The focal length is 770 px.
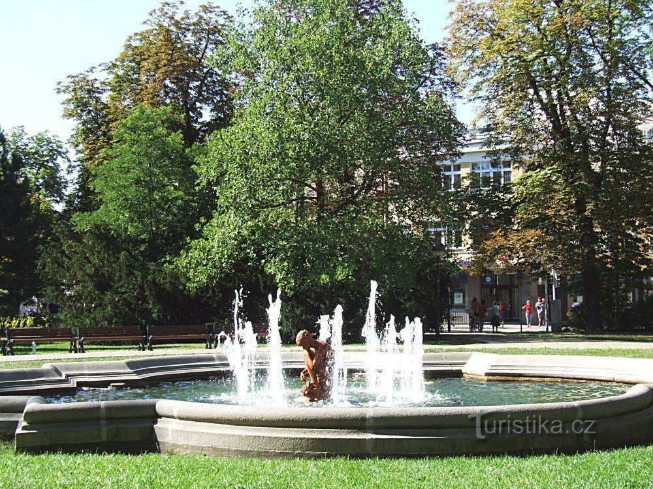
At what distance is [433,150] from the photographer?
31109mm

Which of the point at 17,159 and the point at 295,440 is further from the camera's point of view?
the point at 17,159

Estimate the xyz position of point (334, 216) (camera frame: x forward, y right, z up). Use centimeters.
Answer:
(2578, 25, 95)

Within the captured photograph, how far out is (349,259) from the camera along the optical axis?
81.3ft

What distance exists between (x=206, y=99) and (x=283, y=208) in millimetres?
12492

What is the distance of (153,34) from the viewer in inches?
1453

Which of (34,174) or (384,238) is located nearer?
(384,238)

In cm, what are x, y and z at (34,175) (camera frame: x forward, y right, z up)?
(4841, -1829, 431)

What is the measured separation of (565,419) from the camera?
7.82m

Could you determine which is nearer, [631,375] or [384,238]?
[631,375]

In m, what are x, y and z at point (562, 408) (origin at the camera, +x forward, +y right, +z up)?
(7.79, 2.38, -1.65)

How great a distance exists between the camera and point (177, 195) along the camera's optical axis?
30953mm

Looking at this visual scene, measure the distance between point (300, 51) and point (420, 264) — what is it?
8.69 metres

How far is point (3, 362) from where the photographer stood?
1897 centimetres

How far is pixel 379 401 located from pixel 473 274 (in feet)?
72.4

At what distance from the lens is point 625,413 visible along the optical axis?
8414mm

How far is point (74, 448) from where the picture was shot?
842cm

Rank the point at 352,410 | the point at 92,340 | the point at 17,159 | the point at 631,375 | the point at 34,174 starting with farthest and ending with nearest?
the point at 34,174 > the point at 17,159 > the point at 92,340 > the point at 631,375 > the point at 352,410

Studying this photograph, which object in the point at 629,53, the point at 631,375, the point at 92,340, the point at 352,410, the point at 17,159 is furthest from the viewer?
the point at 17,159

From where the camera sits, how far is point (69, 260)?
30.5 m

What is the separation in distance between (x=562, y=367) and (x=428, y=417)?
266 inches

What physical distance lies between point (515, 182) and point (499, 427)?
24617mm

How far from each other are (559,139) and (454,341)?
10358mm
